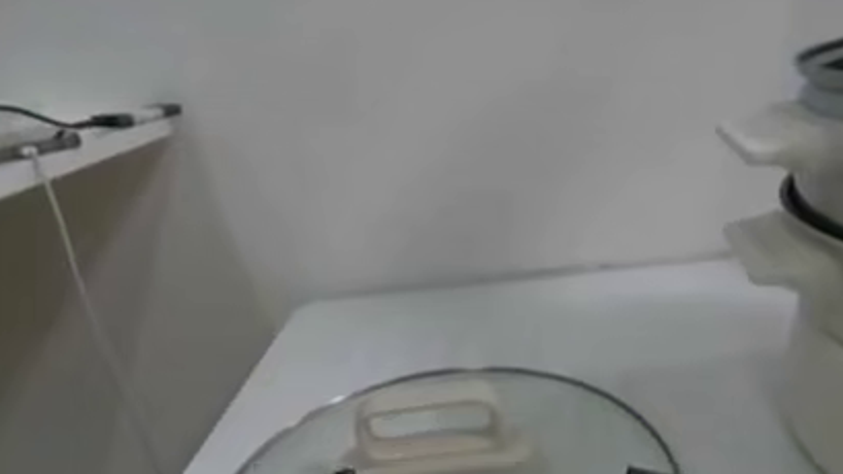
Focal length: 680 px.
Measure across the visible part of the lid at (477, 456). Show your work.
Real size ≈ 27.9 cm
Edge pixels: (256, 456), (670, 456)
Apparent size = 670 - 256 = 414 px
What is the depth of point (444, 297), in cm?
70.3
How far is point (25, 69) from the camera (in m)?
0.68
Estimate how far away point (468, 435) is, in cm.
39.7
